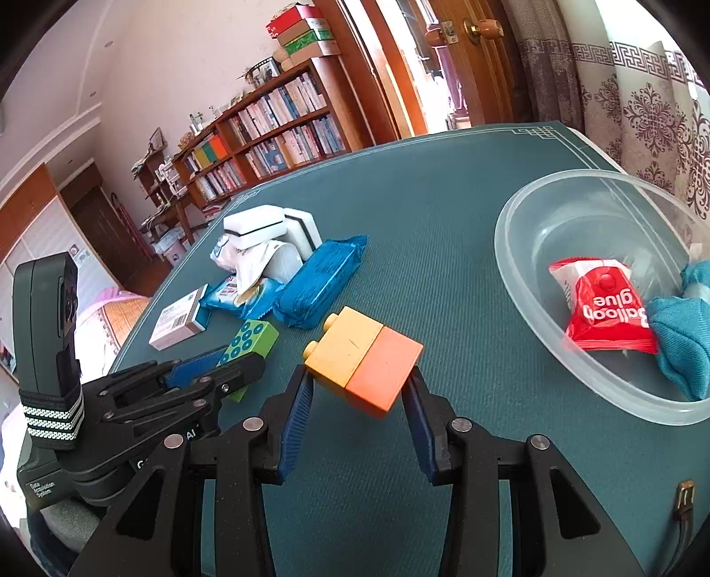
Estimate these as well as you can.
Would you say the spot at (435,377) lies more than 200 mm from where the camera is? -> No
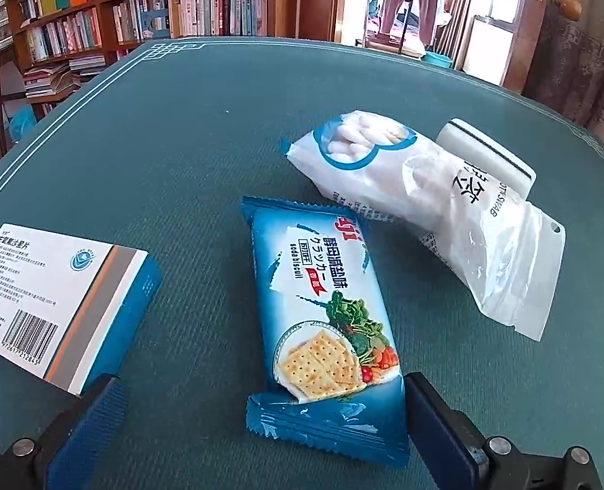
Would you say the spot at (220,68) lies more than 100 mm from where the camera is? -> Yes
